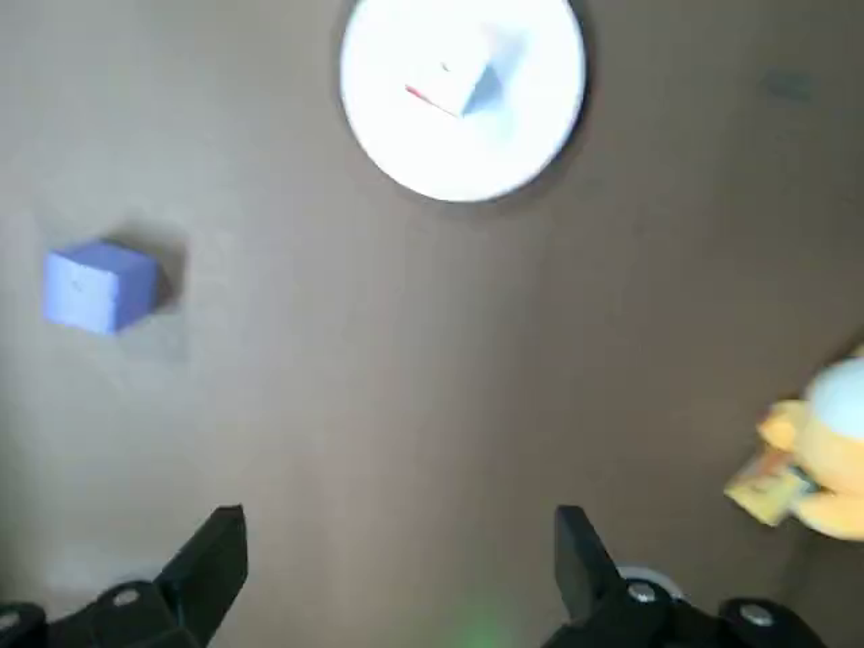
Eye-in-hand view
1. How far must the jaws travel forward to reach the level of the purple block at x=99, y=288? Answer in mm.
approximately 280 mm
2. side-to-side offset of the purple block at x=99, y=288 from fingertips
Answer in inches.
10.6 in left
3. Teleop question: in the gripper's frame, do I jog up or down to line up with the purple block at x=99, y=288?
up
